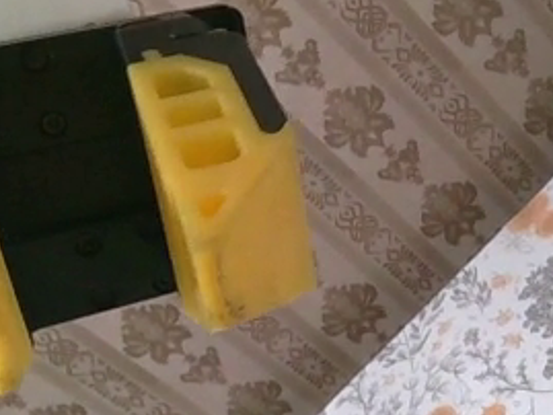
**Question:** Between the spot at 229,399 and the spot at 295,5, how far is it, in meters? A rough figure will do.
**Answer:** 0.39 m.

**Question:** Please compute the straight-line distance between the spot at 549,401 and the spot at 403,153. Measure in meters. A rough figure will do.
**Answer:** 0.30 m.

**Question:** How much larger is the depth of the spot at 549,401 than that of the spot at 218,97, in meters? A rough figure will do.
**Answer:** 0.38 m.

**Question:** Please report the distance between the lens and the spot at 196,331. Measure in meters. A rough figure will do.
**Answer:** 0.79 m.

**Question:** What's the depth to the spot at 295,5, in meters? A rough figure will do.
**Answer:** 0.71 m.

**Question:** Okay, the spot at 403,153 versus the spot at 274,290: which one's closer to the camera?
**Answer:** The spot at 274,290.

